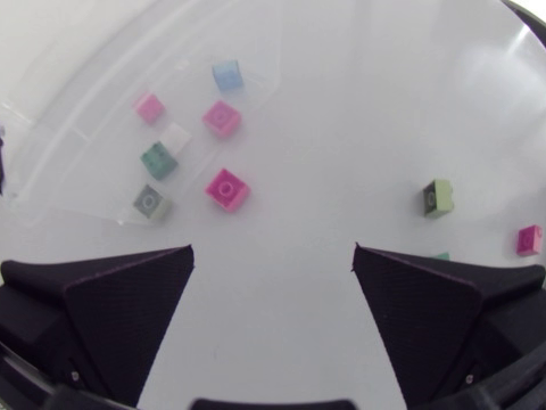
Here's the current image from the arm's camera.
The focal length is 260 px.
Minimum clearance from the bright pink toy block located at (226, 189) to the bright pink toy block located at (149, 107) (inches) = 5
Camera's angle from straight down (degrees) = 16
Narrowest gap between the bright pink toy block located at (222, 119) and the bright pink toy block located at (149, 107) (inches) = 3
